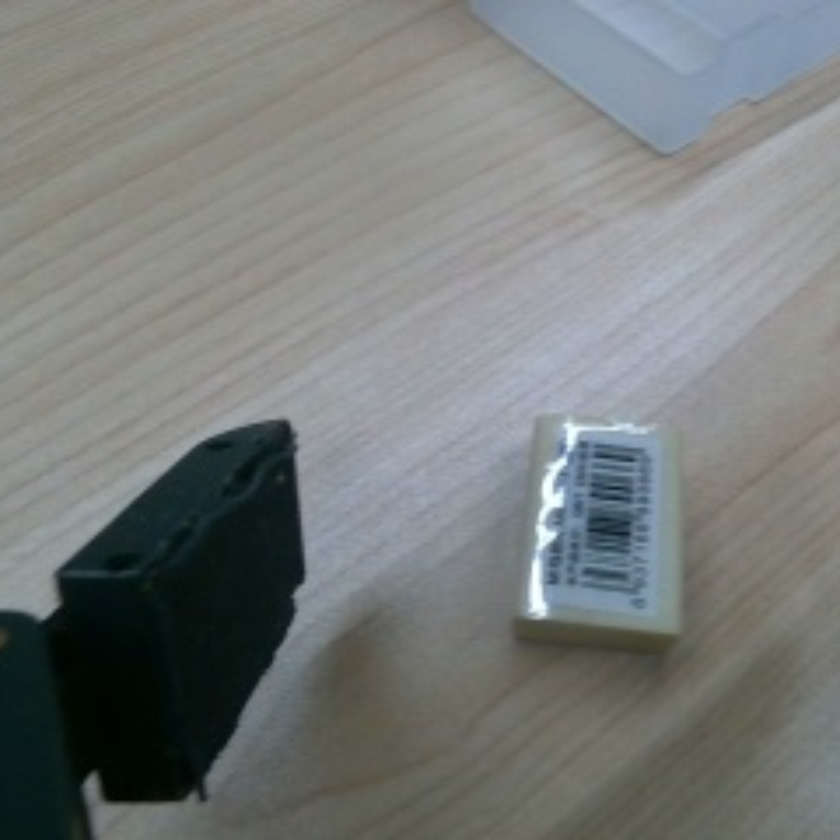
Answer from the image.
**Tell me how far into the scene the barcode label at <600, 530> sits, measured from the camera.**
about 11.1 cm

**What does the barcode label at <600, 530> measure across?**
about 1.6 cm

